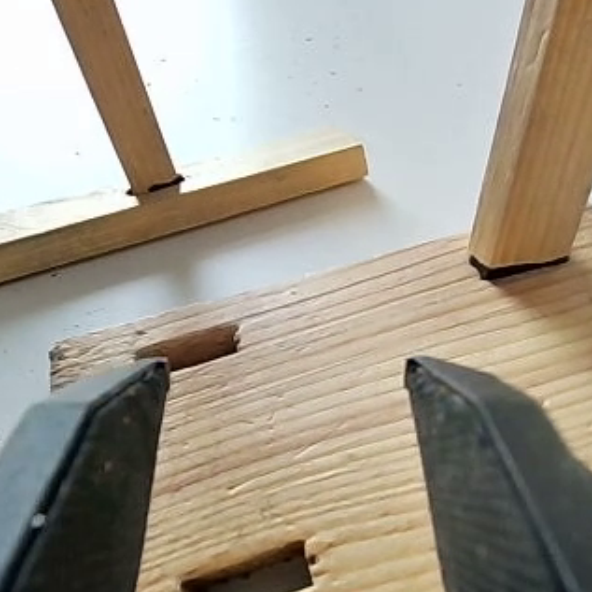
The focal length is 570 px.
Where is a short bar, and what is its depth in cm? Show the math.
Location: (103, 36)
Opposite edges: (73, 51), (124, 30)
Size in pixels = sqrt((124 - 73)^2 + (51 - 30)^2) = 55 px
Actual size: about 2.3 cm
Distance = focal length * actual size / size in pixels = 570 * 2.3 / 55 = 23.8 cm
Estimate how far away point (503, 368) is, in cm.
18.2
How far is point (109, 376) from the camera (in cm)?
9.0
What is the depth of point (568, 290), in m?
0.20
